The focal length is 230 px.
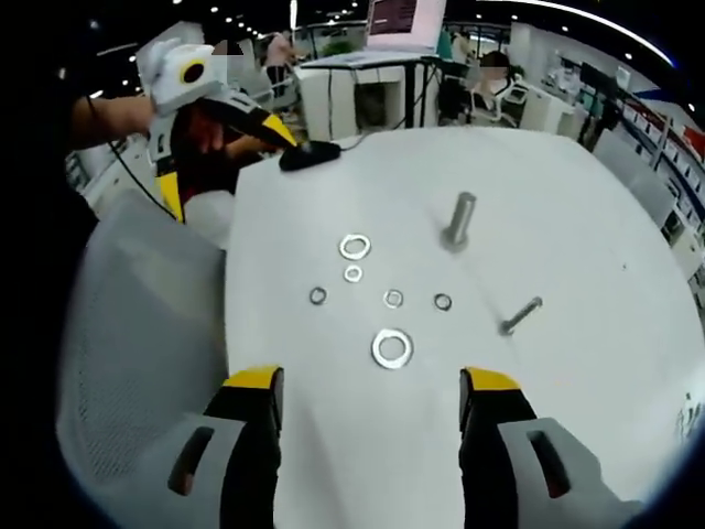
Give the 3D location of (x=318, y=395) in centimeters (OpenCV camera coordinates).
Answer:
(-3.5, 10.3, 17.0)

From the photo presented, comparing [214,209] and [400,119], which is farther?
[400,119]

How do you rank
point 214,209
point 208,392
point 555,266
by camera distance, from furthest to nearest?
point 214,209, point 555,266, point 208,392

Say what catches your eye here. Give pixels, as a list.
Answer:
- bench (573, 198)

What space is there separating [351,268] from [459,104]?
234.2 centimetres

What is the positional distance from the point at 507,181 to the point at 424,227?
21.2 cm

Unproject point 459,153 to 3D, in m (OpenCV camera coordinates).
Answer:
(0.186, -0.219, 0.376)

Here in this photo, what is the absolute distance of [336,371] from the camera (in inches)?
7.12

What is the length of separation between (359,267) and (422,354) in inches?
4.22

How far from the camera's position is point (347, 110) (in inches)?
63.23

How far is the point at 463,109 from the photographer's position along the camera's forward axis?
5.596ft

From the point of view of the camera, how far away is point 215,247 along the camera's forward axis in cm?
26.5

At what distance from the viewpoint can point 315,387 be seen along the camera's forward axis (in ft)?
0.57

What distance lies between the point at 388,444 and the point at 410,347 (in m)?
0.09

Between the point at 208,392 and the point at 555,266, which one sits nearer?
the point at 208,392

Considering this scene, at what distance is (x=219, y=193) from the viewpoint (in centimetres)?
69.3

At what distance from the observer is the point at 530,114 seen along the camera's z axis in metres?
1.87

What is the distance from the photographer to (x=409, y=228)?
26.8 cm
